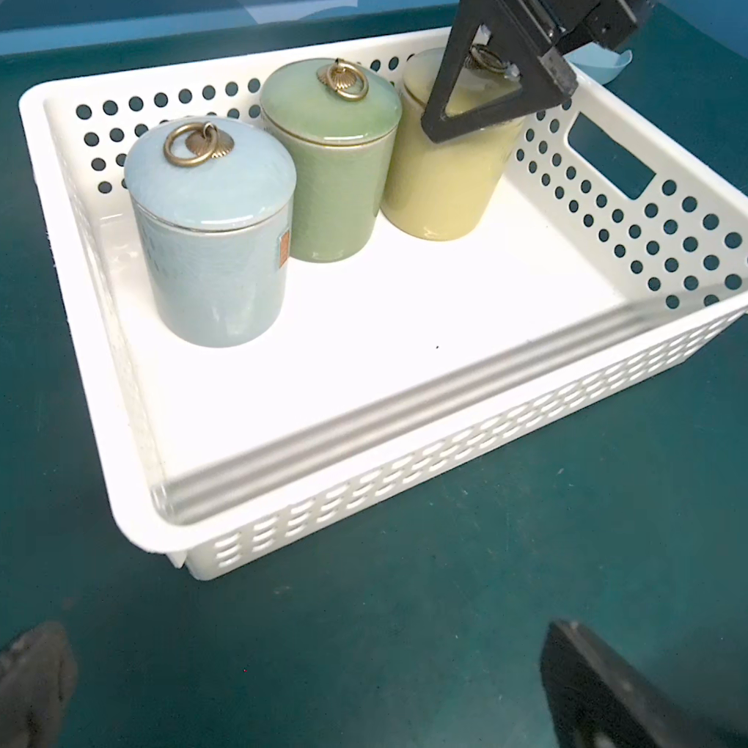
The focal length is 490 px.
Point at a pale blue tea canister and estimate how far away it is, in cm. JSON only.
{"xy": [212, 179], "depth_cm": 21.2}
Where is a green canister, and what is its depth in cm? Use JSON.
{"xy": [329, 105], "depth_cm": 25.0}
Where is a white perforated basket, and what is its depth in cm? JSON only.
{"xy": [432, 347], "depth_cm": 28.4}
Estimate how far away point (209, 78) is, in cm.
29.2
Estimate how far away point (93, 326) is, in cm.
17.3
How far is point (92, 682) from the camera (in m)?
0.187
